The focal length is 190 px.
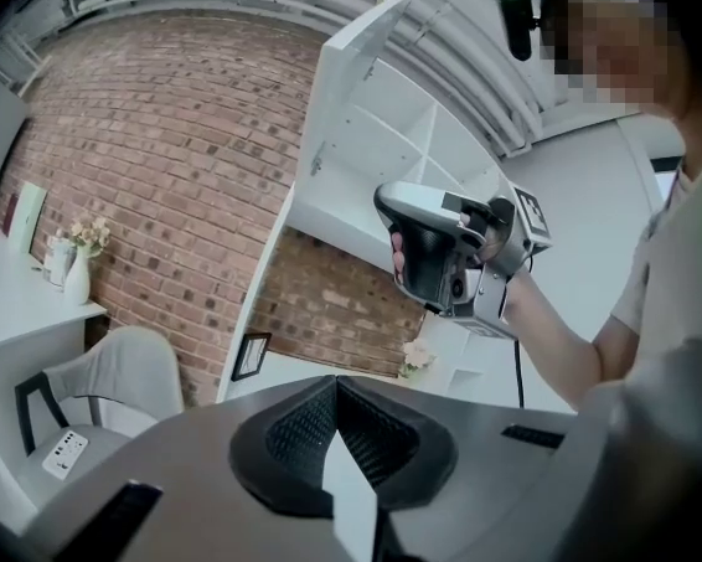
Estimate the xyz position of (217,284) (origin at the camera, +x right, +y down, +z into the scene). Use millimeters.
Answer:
(-455, 12, 552)

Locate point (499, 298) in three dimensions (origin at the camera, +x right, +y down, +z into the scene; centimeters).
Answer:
(13.1, 1.5, 14.4)

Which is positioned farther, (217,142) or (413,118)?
(413,118)

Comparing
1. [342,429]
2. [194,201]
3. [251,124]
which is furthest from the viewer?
[251,124]

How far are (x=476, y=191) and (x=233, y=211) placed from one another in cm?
102.5

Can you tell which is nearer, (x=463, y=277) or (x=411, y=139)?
(x=463, y=277)

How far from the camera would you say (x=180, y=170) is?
46.2 cm

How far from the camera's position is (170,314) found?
18.97 inches

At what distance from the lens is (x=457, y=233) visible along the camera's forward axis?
15.8 cm

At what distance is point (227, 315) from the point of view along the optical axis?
0.57m

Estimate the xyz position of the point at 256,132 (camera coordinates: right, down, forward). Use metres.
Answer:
(-0.355, -0.581, 0.559)

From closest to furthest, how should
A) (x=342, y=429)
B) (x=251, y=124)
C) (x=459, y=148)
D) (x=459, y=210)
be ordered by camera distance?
(x=342, y=429), (x=459, y=210), (x=251, y=124), (x=459, y=148)

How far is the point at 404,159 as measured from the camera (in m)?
0.53

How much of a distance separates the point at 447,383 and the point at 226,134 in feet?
4.08

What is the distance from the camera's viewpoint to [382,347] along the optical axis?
0.83 meters

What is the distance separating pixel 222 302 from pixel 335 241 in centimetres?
44.2

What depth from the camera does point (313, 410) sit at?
0.08 metres

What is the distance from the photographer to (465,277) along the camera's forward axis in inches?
6.03

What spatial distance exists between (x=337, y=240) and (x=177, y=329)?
2.106 ft

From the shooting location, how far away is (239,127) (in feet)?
1.74

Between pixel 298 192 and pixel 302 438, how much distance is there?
38.3cm

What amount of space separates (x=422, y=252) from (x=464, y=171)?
928 mm

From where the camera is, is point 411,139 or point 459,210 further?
point 411,139
